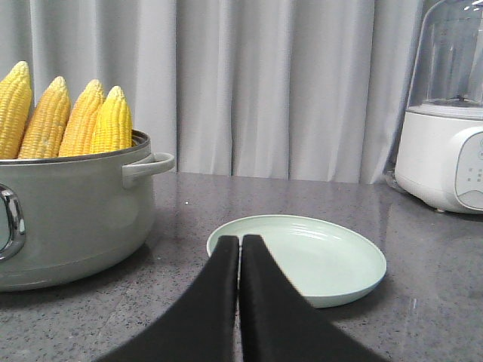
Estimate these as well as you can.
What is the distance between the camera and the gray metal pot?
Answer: It's roughly 338 mm from the lens.
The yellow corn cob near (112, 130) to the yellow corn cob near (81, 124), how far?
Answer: Somewhere around 57 mm.
